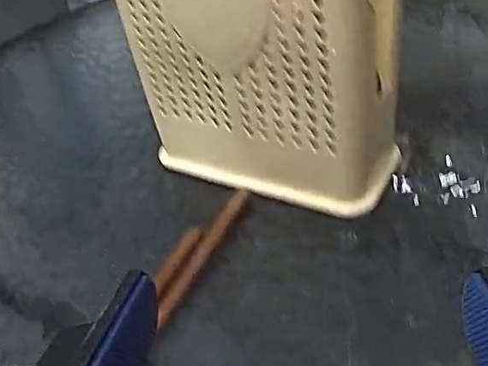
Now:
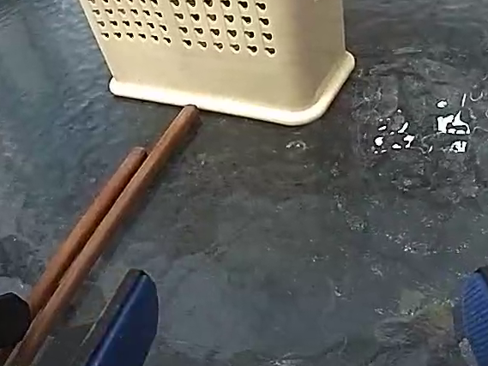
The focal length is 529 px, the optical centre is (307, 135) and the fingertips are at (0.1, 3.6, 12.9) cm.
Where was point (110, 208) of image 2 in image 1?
[168, 289]
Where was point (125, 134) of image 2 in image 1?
[172, 207]
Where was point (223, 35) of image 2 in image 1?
[286, 129]
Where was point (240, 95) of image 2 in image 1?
[295, 185]
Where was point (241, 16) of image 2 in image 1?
[306, 114]
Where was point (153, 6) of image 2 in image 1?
[218, 92]
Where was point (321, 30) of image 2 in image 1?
[377, 129]
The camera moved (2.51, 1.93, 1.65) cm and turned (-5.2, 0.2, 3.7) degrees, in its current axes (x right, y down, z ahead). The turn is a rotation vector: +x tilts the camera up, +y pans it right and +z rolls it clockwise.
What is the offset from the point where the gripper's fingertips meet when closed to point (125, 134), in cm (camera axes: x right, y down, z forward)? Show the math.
Same point in image 1: (172, 207)
Lens distortion: too large to triangulate
Estimated depth ≈ 25.9 cm
Right of the camera ≈ -9.3 cm
Down from the camera ≈ -0.1 cm
From the fingertips = (right, down, depth) - fingertips = (-9.3, -0.1, 25.9) - (0.1, 3.6, 12.9) = (-9.4, -3.7, 13.0) cm
Between the fingers? no
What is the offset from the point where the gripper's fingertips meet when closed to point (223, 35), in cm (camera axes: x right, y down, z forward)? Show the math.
Same point in image 1: (286, 129)
Lens distortion: small
Without the rotation = (286, 129) rotated by (5.2, -0.2, -3.7) degrees = (282, 82)
Parallax in x = 282 - 223 = 59 px
Pixels from centre = 282 - 307 = -25 px
Depth = (focal length × move right - pixels from centre × move ahead) / parallax = (529 × 2.51 - (-25) × 1.65) / 59 = (1327.79 - (-41.25)) / 59 = 1369.04 / 59 = 23.2 cm
Right of the camera ≈ -3.8 cm
Down from the camera ≈ -4.5 cm
From the fingertips = (right, down, depth) - fingertips = (-3.8, -4.5, 23.2) - (0.1, 3.6, 12.9) = (-3.9, -8.1, 10.3) cm
Between the fingers? no
